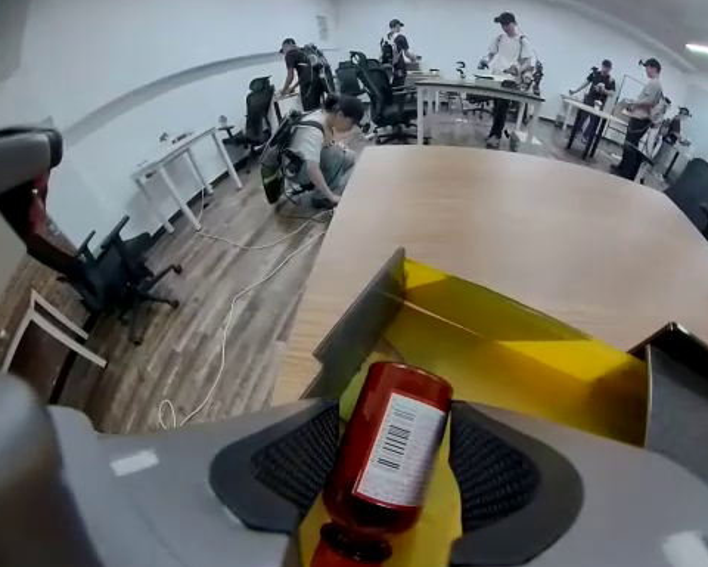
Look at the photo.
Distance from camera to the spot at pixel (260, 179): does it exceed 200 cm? Yes
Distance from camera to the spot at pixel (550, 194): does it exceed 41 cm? No
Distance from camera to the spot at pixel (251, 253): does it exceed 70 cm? Yes
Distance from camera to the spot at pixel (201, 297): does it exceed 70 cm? Yes
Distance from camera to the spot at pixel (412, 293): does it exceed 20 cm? No
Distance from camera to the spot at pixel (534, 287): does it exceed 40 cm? No
